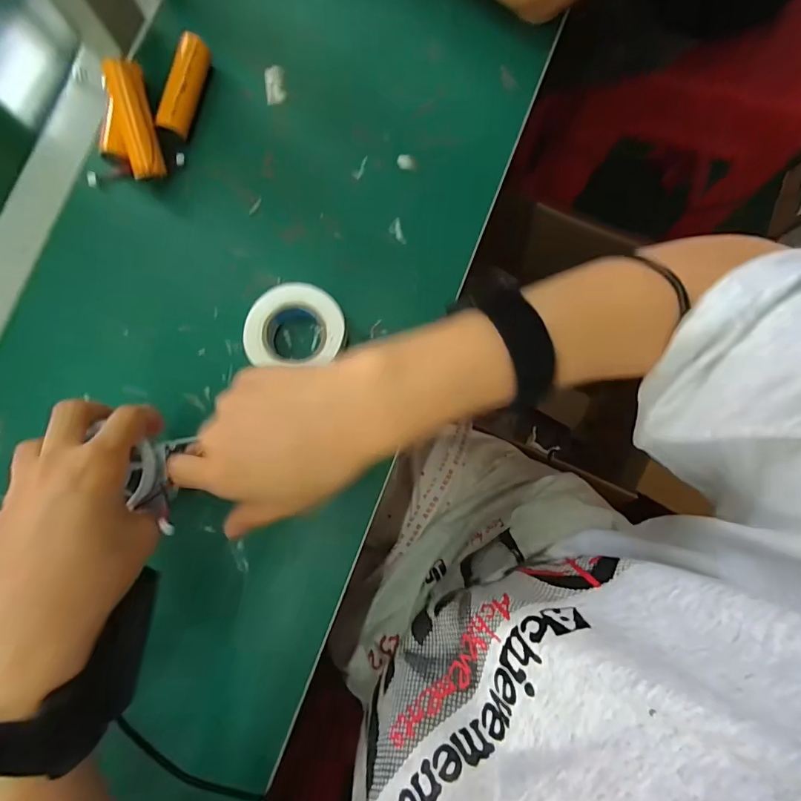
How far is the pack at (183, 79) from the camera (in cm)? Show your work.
Endpoints: (200, 37), (170, 132)
Actual size ≈ 7.3 cm
Apparent size = √((200 - 170)² + (132 - 37)²) = 100 px
Focal length ≈ 440 px
Distance from the camera = focal length · actual size / apparent size = 440 · 7.3 / 100 = 32.1 cm
